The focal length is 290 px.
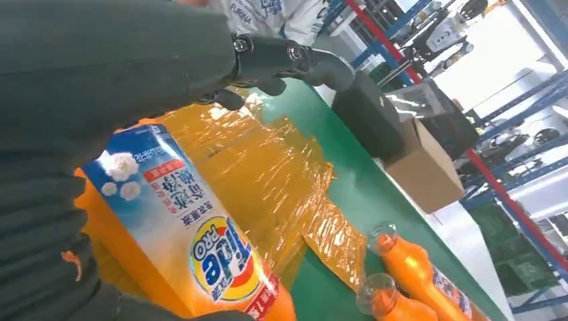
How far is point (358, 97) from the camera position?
0.728 m

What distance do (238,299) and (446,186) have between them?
0.769 meters

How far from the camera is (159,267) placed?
18.3 cm

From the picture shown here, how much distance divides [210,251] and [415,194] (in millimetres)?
762

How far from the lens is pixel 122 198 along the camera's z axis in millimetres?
186

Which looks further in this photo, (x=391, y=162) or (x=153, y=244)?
(x=391, y=162)

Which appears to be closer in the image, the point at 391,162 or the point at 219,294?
the point at 219,294

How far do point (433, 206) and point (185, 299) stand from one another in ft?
2.706

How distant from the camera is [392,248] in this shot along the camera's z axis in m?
0.490

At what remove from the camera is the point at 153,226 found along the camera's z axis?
189 mm

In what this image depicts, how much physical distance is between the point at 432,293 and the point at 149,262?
1.495ft

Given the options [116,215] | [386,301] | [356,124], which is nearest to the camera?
[116,215]

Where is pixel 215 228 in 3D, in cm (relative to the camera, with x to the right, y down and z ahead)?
(-5.4, 5.0, 21.4)

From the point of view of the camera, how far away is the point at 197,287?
0.189 meters

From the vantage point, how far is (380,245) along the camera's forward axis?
49.3 cm

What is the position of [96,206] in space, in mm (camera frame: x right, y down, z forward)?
(-130, 30, 192)

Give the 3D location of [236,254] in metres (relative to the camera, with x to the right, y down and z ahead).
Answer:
(-0.039, 0.070, 0.216)

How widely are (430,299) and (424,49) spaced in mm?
3095

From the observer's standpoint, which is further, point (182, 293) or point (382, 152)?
point (382, 152)

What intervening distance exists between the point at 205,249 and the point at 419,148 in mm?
705

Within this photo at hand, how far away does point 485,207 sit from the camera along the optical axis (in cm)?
262.6

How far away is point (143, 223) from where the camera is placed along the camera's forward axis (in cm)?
18.7

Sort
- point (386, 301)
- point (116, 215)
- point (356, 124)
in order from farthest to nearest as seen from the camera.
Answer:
1. point (356, 124)
2. point (386, 301)
3. point (116, 215)
